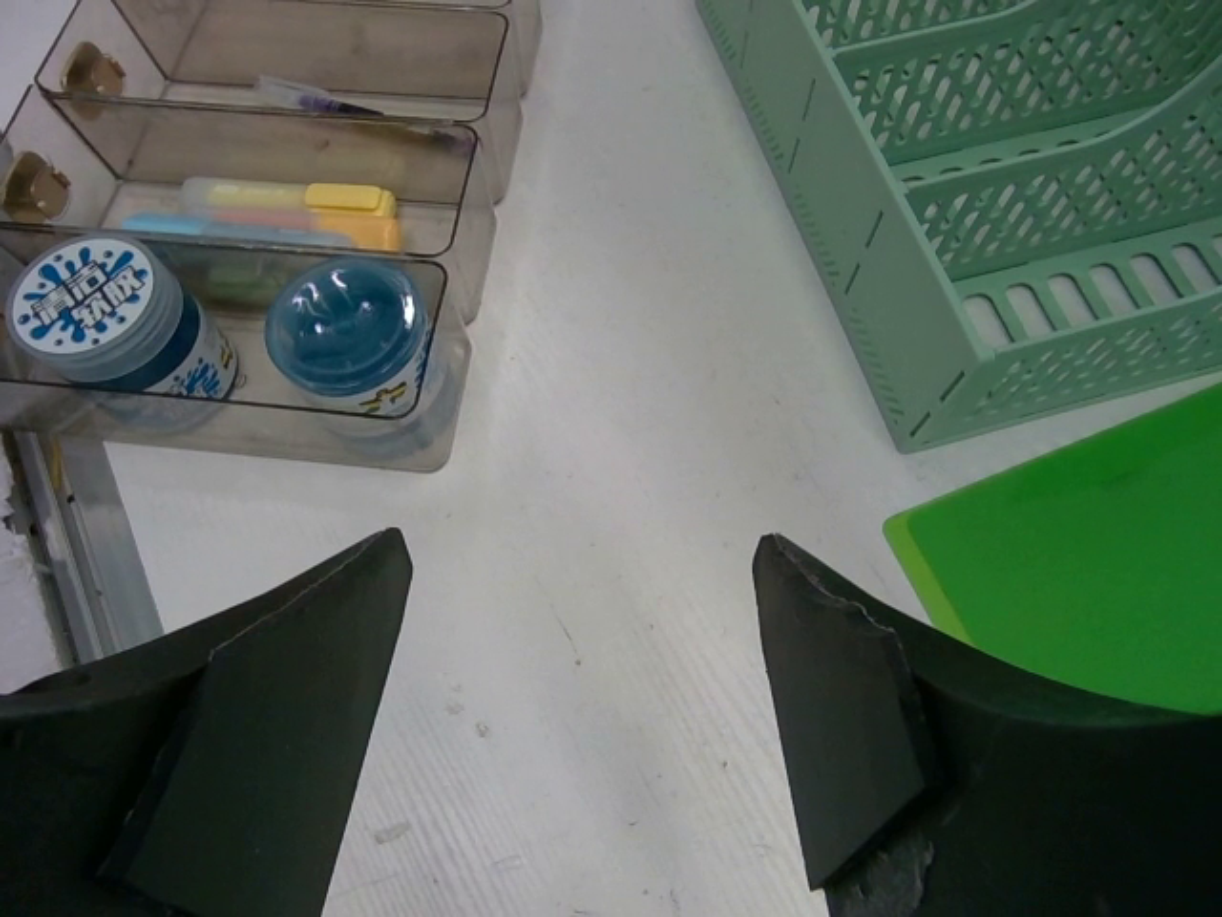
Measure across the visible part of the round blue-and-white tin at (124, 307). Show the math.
Actual span ≈ 6.6 cm
Opposite edges: (117, 391), (130, 238)
Span in pixels = sqrt((130 - 117)^2 + (391 - 238)^2) = 154 px
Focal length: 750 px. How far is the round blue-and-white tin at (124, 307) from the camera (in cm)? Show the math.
Distance = focal length * actual span / span in pixels = 750 * 6.6 / 154 = 32.1 cm
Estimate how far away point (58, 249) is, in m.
0.320
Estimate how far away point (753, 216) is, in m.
0.407
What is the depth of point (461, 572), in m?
0.336
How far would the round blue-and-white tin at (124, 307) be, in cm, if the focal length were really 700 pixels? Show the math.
Distance = focal length * actual span / span in pixels = 700 * 6.6 / 154 = 30.0 cm
